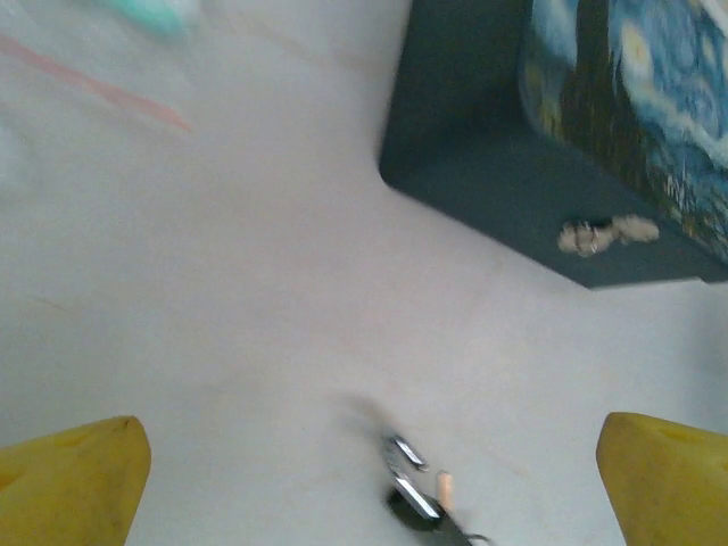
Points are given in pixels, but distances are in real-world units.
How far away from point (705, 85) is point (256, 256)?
20.8 cm

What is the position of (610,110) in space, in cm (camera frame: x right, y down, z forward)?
(8.2, -5.3, 14.8)

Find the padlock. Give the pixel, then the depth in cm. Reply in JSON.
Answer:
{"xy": [415, 493], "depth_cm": 16.3}

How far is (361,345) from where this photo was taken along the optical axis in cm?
17.2

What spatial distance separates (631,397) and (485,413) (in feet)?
0.428

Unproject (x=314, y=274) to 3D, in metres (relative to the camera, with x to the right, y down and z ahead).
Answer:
(-0.019, 0.002, 0.165)

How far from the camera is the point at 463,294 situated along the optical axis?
0.205 m

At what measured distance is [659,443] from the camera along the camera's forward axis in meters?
0.076

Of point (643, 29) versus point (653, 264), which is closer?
point (643, 29)

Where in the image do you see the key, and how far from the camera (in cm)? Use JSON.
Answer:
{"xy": [444, 490], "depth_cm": 18.5}

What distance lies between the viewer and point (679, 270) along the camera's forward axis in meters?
0.199

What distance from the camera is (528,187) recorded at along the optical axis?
0.527 feet

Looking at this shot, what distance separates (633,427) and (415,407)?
0.107 m

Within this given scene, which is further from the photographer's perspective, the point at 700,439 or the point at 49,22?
the point at 49,22

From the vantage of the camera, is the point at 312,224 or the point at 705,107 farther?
the point at 705,107

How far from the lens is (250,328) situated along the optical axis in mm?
149

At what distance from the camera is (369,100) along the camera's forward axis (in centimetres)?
18.9

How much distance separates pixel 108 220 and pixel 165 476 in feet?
0.252

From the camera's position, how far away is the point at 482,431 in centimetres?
20.1
